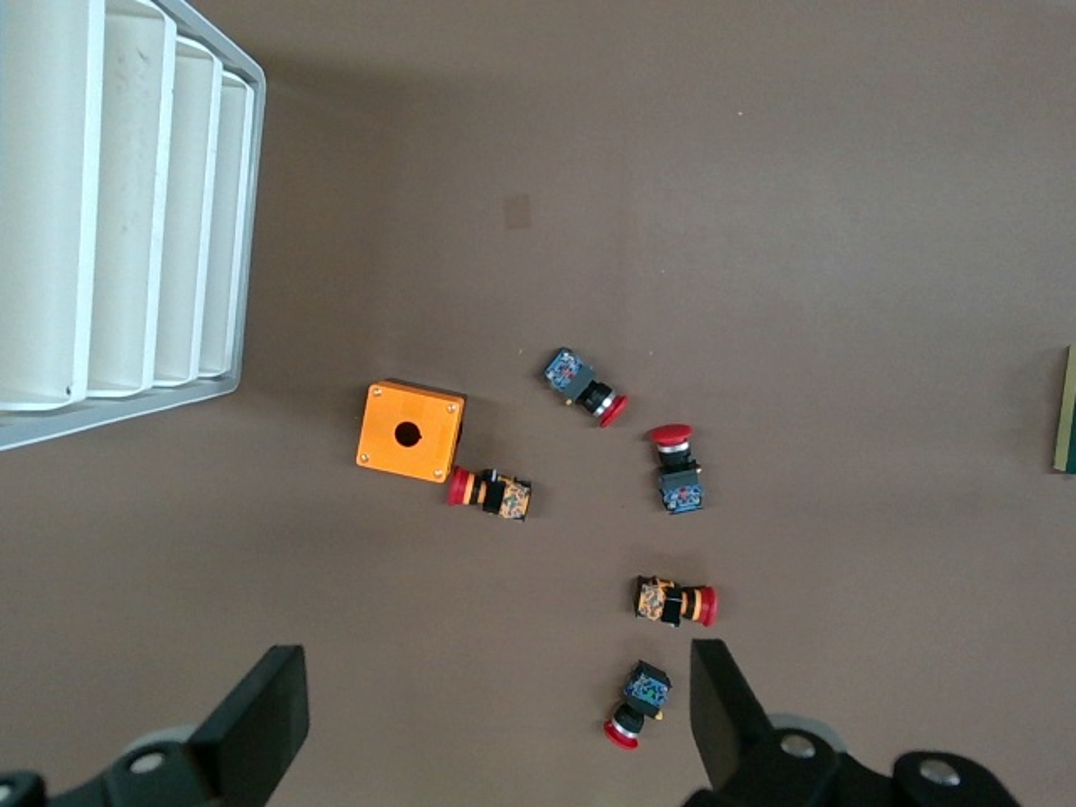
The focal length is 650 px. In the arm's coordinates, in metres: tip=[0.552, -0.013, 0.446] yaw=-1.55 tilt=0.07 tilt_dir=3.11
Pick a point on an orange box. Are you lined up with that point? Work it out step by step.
Orange box: at (412, 424)
Going straight down, the gripper lands at: (534, 401)
Error right in the picture ≈ -0.102 m
Error up in the picture ≈ -0.011 m
Picture right, in the arm's axes = (cos(yaw), sin(yaw)) = (cos(-1.55), sin(-1.55)) = (0.021, -1.000)
Picture up, in the arm's axes = (-sin(yaw), cos(yaw)) = (1.000, 0.021)
Move = error right × picture right + error up × picture up = -0.102 × (0.021, -1.000) + (-0.011) × (1.000, 0.021) = (-0.013, 0.102) m
Target = tip + move = (0.552, -0.013) + (-0.013, 0.102) = (0.539, 0.089) m
Length of the move = √((-0.013)² + 0.102²) = 0.103 m
Lined up (within 0.02 m)? 0.103 ≥ 0.02, so no
